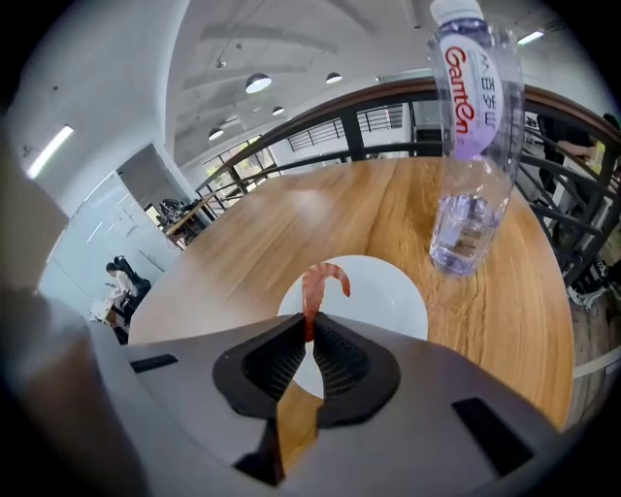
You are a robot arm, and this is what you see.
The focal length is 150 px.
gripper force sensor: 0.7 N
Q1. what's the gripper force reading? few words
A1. 0.7 N

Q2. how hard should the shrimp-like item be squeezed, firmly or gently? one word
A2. Gently

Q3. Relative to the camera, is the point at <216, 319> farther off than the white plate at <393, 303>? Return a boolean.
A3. True

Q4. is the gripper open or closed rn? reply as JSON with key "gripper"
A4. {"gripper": "closed"}

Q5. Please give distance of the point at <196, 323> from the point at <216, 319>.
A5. About 0.064 m

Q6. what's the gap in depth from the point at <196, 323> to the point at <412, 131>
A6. About 2.546 m

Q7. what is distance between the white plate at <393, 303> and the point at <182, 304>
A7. About 0.434 m

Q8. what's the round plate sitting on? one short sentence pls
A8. The plate is on the wooden table.

